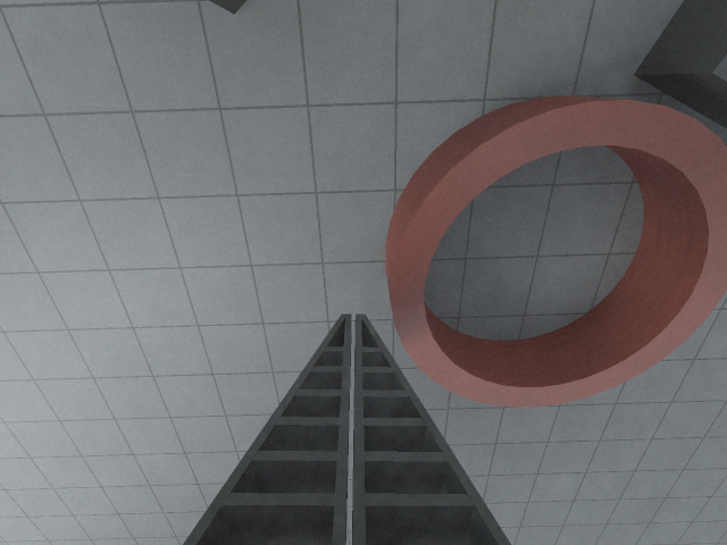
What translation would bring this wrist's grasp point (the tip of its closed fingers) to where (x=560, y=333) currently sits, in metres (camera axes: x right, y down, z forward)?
(0.077, 0.006, 0.022)

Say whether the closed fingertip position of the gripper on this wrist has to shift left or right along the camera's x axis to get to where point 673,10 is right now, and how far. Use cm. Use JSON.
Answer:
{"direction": "right", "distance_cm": 8.1}

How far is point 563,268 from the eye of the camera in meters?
0.124

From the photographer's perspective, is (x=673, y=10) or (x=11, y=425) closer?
(x=673, y=10)

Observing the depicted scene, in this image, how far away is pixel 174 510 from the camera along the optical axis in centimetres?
19.0

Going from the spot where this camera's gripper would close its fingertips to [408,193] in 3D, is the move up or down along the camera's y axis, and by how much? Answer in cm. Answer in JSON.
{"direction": "up", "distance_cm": 4.0}

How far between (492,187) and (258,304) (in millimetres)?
89

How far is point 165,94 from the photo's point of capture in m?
0.097

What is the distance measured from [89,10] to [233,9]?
37 millimetres

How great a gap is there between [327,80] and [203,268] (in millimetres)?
73

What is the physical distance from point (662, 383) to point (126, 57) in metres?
0.222

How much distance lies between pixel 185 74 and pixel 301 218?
0.160 ft

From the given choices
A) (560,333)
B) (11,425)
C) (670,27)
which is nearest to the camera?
(670,27)

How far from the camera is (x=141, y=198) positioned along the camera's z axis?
110 millimetres

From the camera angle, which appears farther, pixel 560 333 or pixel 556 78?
pixel 560 333

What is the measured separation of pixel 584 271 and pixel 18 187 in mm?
184

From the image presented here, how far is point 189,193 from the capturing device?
4.32 inches

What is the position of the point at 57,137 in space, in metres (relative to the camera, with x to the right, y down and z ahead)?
(-0.087, -0.038, 0.102)

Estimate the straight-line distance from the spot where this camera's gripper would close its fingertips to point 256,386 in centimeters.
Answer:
6.3

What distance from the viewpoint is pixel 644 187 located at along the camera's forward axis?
108mm

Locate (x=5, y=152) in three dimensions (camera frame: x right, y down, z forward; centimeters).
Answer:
(-10.4, -3.5, 10.3)

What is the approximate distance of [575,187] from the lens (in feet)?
0.362

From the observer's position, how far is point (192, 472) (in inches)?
6.89

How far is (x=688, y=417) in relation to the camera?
0.526 feet

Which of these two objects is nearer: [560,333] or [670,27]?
[670,27]

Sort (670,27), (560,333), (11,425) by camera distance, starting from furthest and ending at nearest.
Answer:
(11,425) > (560,333) > (670,27)

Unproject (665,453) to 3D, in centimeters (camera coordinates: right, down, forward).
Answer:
(14.6, 8.8, 17.2)
